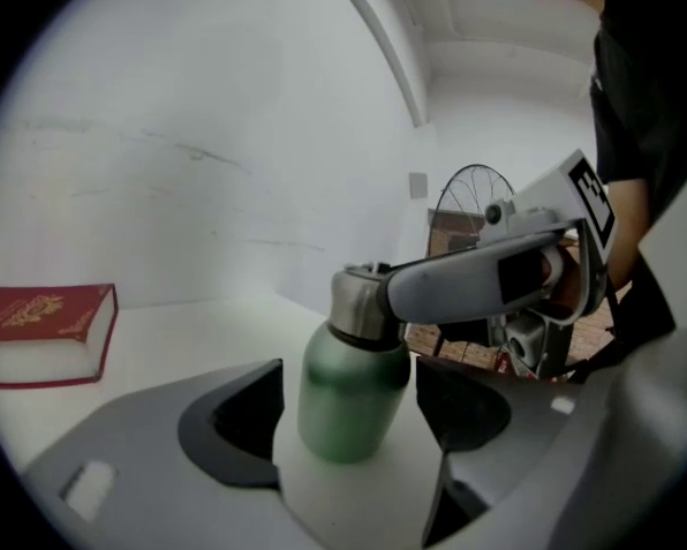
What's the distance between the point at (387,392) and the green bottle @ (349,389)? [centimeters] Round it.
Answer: 2 cm
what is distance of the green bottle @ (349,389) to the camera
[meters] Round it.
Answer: 0.08 m
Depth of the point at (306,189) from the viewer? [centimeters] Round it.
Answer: 46 cm
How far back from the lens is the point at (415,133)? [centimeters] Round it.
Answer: 119 cm
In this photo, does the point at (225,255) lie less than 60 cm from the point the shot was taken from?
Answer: yes
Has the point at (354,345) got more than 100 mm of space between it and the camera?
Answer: no
